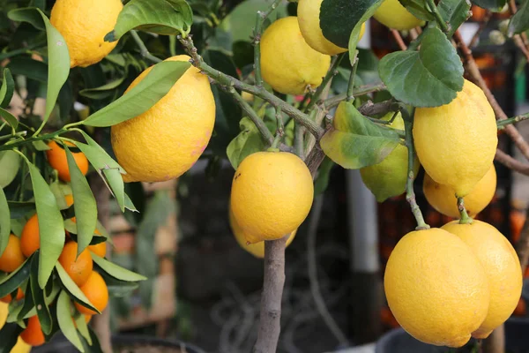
Please tell me how long the green leaf at (47, 224) is. (Unit: mm) Roughly is fine. Return JSON. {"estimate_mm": 94}
Roughly how long would you say the small orange fruit at (76, 263) is? (Unit: mm) Roughly is fine. Return JSON. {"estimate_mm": 36}
Give me the longest visible dimension of the lemon stem at (411, 171). (Unit: mm) Roughly is fine. Return JSON. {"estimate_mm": 89}
